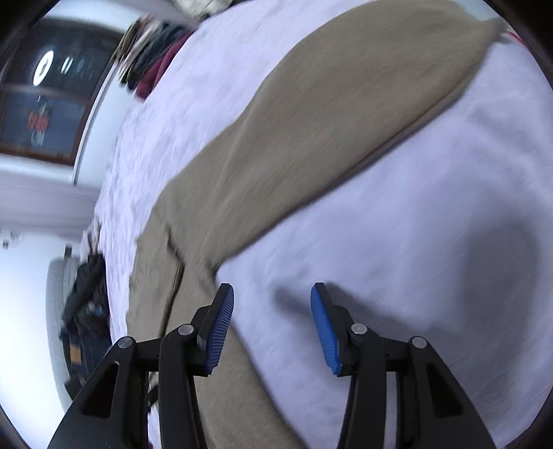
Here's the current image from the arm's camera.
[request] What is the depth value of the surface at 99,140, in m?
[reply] 1.262 m
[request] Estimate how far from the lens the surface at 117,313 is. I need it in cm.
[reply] 55.4 cm
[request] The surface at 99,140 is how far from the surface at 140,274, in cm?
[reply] 179.5 cm
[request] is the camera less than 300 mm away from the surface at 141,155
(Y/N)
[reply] N
